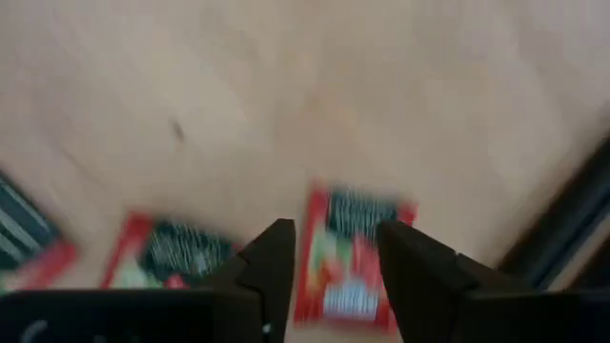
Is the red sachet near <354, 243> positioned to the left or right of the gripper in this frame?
right
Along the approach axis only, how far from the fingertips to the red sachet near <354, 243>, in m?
0.055m
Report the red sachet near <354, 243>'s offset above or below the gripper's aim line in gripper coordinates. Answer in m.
down by 0.044m
